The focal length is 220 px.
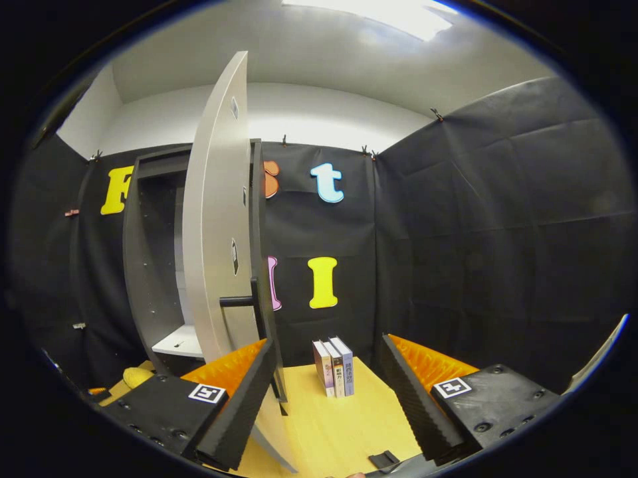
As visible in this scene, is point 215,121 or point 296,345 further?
point 296,345

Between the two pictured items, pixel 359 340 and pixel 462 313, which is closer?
pixel 462 313

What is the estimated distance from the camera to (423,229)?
802mm

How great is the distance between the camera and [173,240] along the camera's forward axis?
608 mm

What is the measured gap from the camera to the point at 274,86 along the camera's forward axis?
1.34m

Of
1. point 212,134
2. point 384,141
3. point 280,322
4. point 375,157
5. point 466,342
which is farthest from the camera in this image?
point 384,141

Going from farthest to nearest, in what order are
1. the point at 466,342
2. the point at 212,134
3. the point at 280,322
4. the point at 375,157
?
the point at 375,157 > the point at 280,322 > the point at 466,342 > the point at 212,134

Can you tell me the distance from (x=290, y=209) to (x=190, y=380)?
100.3cm

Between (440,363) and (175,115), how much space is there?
5.350 feet

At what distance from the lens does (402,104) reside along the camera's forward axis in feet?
5.70

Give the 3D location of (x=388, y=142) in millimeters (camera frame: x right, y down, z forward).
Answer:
(562, -903, 1517)

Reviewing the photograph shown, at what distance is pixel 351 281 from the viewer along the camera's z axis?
3.536 ft

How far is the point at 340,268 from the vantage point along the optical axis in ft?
3.51

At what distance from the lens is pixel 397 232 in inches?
38.21

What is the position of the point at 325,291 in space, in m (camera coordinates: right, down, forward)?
(0.031, 0.301, 1.037)

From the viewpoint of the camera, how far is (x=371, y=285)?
43.35 inches

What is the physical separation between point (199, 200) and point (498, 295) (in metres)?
0.74

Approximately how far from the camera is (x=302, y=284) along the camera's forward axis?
1012mm

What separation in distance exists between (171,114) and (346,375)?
1788 mm

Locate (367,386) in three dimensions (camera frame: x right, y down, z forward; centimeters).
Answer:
(16.9, 59.0, 56.7)

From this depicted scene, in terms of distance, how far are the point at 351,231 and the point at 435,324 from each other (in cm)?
66.6

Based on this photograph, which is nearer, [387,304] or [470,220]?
[470,220]

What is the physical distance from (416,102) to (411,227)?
74.61 inches
